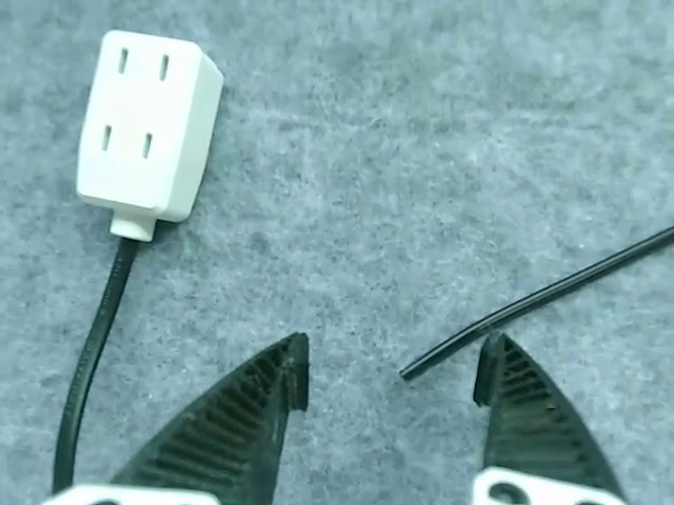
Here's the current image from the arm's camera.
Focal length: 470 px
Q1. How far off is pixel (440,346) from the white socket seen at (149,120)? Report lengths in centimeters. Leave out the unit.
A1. 10.2

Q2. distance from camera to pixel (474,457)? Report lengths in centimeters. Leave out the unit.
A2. 12.8

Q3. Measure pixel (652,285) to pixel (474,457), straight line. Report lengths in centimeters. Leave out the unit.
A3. 6.6

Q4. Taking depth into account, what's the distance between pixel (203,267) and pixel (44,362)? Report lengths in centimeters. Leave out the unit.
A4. 5.5

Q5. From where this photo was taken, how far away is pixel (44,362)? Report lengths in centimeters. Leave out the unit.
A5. 14.1

